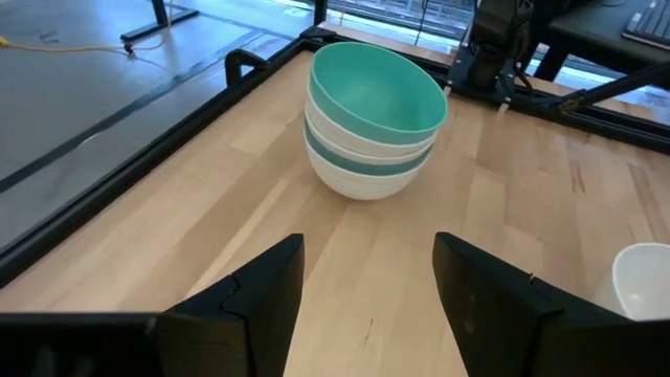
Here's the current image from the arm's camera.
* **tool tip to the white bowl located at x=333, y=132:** 22.9 centimeters.
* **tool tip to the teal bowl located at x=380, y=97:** 32.9 centimeters.
